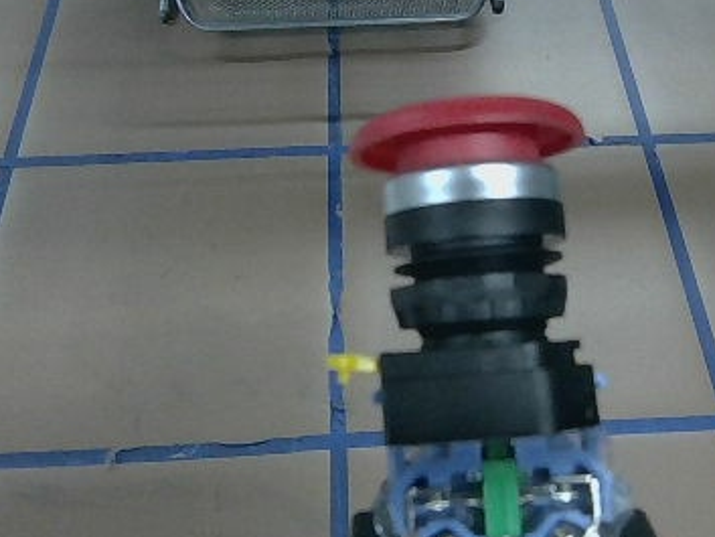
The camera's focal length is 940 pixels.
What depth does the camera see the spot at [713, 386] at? About 0.580 meters.
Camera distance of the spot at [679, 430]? Around 0.563 meters.
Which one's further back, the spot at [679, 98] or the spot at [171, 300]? The farther one is the spot at [679, 98].
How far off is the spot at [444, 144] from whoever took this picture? About 0.143 meters from the camera.
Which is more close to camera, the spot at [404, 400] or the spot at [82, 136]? The spot at [404, 400] is closer to the camera.
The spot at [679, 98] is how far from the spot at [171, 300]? About 0.424 meters.
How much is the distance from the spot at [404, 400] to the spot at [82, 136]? I get 0.633 meters.
